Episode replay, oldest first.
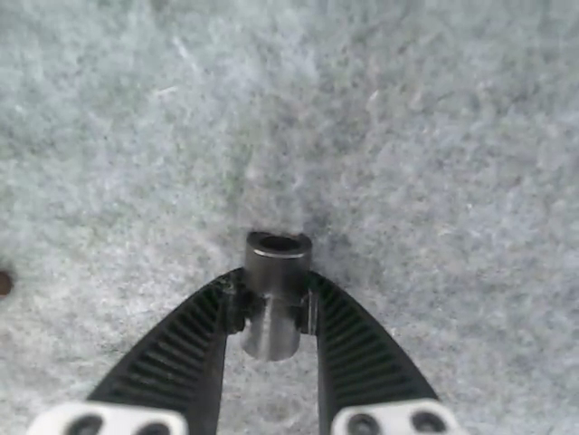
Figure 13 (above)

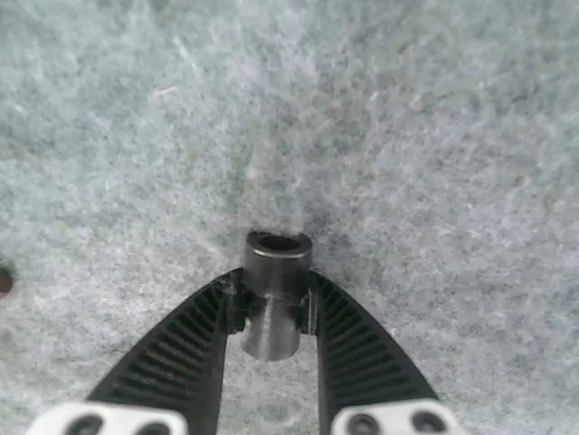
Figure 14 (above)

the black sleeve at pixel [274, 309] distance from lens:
108 millimeters
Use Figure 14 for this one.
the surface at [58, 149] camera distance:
114 millimeters
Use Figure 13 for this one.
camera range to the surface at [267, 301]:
107 millimeters
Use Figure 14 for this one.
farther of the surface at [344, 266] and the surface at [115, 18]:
The surface at [344, 266]
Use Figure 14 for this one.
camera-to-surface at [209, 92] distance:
106 millimeters
